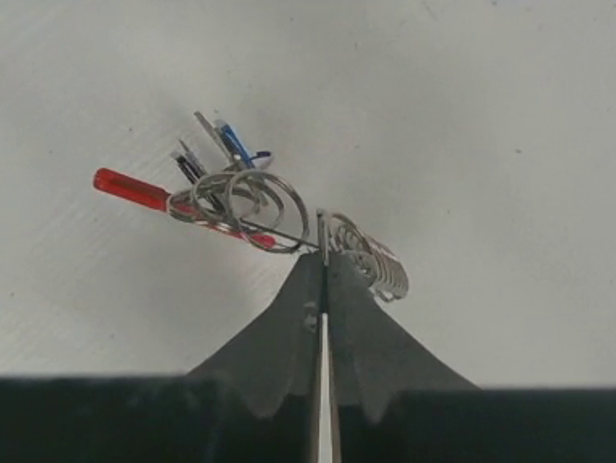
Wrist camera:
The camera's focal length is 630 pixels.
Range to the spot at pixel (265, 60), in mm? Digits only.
290
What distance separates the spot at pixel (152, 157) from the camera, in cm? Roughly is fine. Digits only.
28
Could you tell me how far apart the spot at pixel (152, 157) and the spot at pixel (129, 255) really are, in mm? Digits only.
44
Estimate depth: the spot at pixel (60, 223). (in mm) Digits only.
274
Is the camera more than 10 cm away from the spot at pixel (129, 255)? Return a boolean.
true
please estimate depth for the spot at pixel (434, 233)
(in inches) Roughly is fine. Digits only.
12
